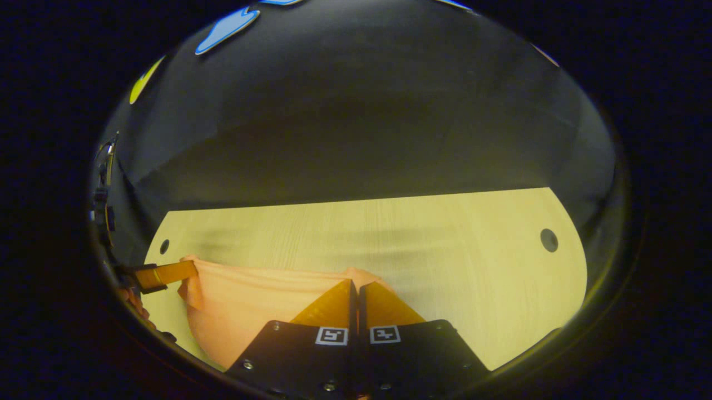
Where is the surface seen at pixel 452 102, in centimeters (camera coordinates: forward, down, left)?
(14.7, -13.0, -10.7)

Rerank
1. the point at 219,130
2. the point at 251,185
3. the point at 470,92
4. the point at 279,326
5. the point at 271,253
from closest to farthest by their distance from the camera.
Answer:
the point at 279,326, the point at 470,92, the point at 219,130, the point at 271,253, the point at 251,185

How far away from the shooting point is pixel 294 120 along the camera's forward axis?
17.4cm

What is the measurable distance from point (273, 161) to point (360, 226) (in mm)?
170

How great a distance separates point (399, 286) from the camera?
0.19 m

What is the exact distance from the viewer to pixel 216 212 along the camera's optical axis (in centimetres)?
32.8

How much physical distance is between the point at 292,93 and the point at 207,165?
0.22 meters

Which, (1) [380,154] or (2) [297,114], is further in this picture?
(1) [380,154]

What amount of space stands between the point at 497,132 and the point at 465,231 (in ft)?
0.57

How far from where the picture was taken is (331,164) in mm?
240

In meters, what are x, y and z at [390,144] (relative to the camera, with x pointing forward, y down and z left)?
(0.208, -0.085, -0.042)

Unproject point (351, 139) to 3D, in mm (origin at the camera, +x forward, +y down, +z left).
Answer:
(202, -90, 6)

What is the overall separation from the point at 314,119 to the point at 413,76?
0.12m

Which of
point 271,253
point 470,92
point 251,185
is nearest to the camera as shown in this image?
point 470,92

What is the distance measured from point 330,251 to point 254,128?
0.21 meters

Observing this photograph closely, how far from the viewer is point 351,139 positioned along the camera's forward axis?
0.20 metres

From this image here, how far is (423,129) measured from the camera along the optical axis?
0.603 ft

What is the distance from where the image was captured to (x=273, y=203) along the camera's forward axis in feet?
1.05

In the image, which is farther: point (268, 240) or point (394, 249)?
point (268, 240)

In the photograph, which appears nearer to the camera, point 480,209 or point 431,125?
point 431,125

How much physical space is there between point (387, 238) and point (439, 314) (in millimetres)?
141

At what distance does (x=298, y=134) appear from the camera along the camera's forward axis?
0.629ft

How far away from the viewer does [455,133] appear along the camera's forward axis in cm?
18.2
